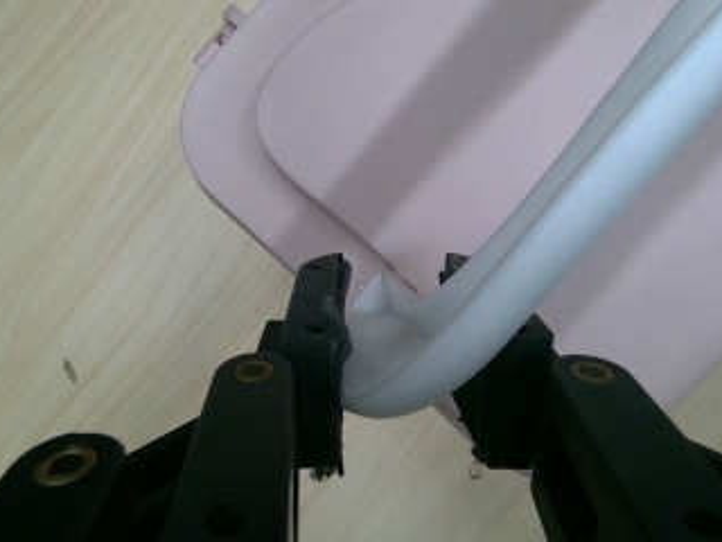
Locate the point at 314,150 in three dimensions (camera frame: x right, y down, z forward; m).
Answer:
(-0.012, -0.032, 0.128)

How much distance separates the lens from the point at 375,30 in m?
0.12

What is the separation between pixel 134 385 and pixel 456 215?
24.1 cm

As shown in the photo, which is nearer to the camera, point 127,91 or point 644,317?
point 644,317

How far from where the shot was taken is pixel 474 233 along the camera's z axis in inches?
4.98

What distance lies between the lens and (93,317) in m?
0.29

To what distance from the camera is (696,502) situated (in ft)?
0.16

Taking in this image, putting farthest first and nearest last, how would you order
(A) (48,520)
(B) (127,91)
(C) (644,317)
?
(B) (127,91) → (C) (644,317) → (A) (48,520)

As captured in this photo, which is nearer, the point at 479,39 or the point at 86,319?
the point at 479,39

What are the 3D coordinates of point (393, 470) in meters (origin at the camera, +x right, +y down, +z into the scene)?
(0.019, 0.116, 0.283)

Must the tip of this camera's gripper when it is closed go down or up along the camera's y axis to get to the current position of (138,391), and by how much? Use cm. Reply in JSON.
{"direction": "down", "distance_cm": 6.4}

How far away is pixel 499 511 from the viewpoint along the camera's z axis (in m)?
0.28

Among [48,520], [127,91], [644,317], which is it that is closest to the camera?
[48,520]

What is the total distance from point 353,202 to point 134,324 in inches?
8.31

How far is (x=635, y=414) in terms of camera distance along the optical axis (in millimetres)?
64

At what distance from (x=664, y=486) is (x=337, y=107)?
0.348 ft

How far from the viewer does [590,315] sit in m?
0.12

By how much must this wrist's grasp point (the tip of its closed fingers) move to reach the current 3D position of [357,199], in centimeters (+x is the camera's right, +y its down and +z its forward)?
(-0.9, -2.6, 1.4)

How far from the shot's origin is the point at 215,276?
28.1 centimetres

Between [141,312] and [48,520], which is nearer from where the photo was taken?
[48,520]

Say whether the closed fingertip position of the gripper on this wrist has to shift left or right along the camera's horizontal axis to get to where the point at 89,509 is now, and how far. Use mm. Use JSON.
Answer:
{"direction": "left", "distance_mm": 37}

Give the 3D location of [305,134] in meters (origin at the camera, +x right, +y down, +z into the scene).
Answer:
(-0.014, -0.036, 0.128)

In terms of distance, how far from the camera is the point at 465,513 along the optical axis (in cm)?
28.2

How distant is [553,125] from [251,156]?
79mm

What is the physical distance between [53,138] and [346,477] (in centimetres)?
26.2

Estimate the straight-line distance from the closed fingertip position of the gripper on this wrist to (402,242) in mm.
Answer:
21

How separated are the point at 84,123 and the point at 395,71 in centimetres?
23.3
